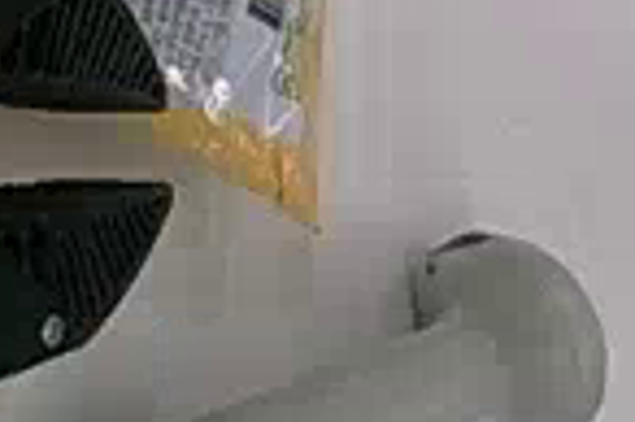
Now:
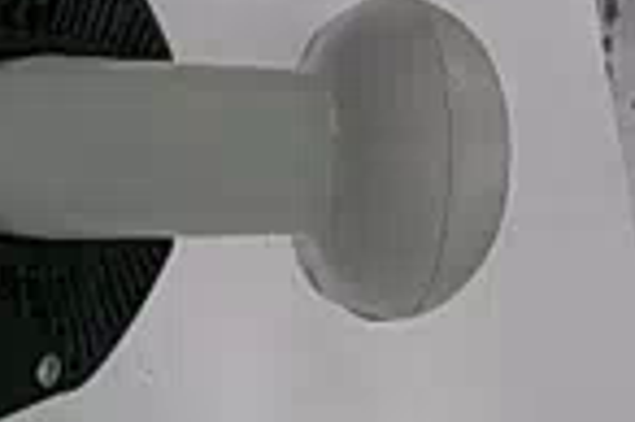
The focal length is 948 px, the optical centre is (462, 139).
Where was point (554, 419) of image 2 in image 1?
out of view
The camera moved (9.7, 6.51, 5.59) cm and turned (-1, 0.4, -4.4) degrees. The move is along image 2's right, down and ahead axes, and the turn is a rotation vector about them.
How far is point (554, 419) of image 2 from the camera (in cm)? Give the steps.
In image 1: out of view, so can't triangulate
Depth by eye: about 40.7 cm
